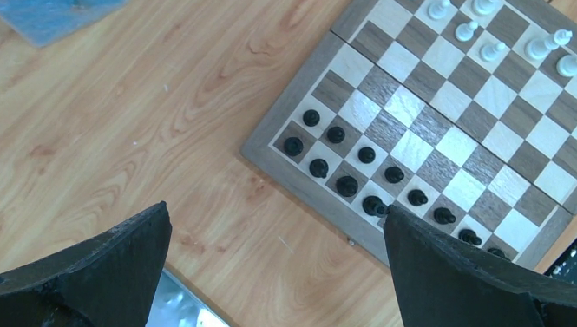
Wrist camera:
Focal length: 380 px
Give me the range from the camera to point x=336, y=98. I'd estimate 35.5 cm.
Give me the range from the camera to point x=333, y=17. I'd estimate 38.1 cm.
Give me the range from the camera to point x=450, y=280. I'd estimate 9.3 cm.
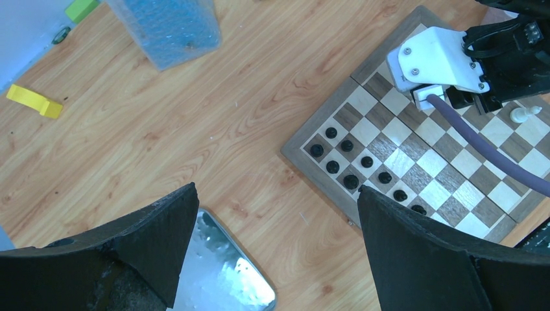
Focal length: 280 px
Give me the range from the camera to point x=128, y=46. I'd estimate 46.0 cm.
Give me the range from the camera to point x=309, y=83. I'd estimate 42.3 cm.
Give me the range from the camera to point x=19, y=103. I'd estimate 47.3 cm.
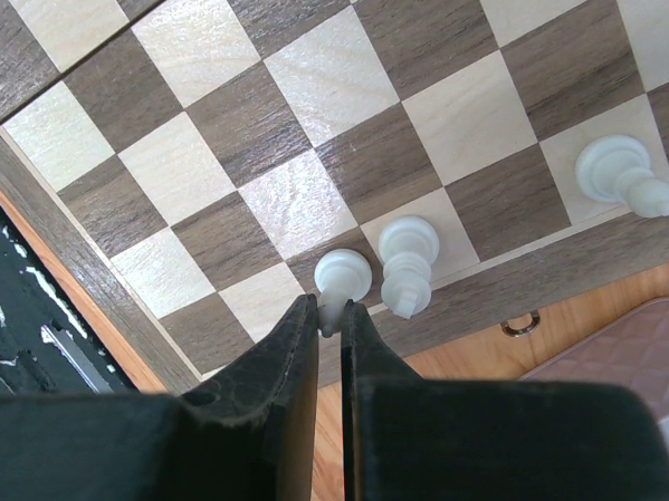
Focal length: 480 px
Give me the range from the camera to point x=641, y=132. I'd estimate 13.4 cm.
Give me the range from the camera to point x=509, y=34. I'd estimate 12.9 cm.
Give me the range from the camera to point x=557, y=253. I'd estimate 15.4 cm.
